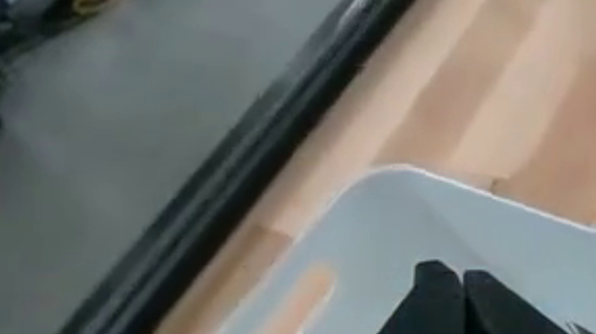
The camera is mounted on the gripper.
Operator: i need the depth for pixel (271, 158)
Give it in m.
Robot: 0.40 meters, roughly.
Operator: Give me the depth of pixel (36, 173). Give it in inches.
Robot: The camera is 77 inches from pixel (36, 173).
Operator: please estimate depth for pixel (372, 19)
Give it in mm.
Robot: Roughly 442 millimeters from the viewpoint.
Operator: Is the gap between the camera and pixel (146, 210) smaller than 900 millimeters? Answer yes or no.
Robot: no
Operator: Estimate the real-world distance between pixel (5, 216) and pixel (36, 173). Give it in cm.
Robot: roughly 15 centimeters
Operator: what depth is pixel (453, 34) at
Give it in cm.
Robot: That's 42 centimeters.
